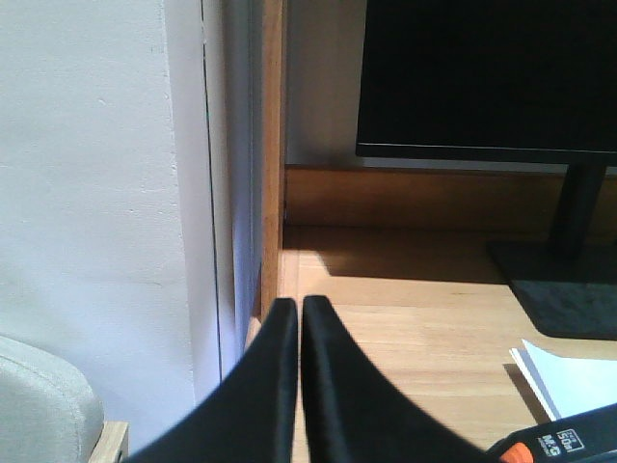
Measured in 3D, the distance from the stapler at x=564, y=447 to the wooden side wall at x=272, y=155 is 0.27 m.
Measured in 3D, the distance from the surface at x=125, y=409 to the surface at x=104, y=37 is 0.36 m.
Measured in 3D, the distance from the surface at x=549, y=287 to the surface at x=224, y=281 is 0.35 m.
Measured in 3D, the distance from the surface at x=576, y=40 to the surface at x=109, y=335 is 0.48 m.
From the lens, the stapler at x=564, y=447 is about 0.27 m away.
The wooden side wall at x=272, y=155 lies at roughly 0.37 m from the camera.
